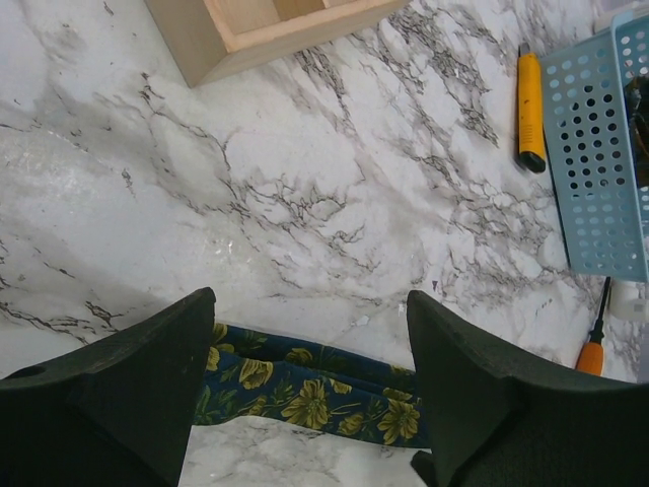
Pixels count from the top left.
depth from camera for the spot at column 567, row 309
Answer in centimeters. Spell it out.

fifty-one centimetres

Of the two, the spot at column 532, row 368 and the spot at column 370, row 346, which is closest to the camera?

the spot at column 532, row 368

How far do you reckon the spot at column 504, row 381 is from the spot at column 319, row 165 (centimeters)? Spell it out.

twenty-two centimetres

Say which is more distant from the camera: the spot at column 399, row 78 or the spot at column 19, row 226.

the spot at column 399, row 78

